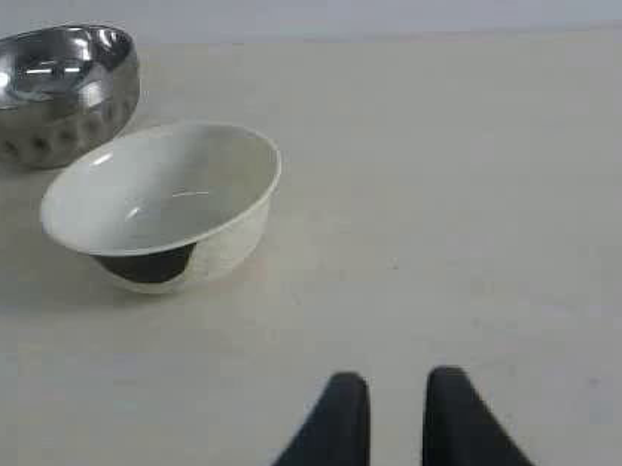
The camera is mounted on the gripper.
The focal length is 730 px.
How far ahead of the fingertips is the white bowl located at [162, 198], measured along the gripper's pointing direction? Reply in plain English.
Along the tool axis, the white bowl located at [162, 198] sits beyond the tool tip by 34.7 centimetres.
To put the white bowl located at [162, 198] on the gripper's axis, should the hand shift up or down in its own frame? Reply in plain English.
For pointing at the white bowl located at [162, 198], the required vertical shift in the tool frame is down.
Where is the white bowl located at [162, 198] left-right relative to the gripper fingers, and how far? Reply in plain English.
The sideways correction needed to align the end effector with the white bowl located at [162, 198] is 14.5 centimetres left.
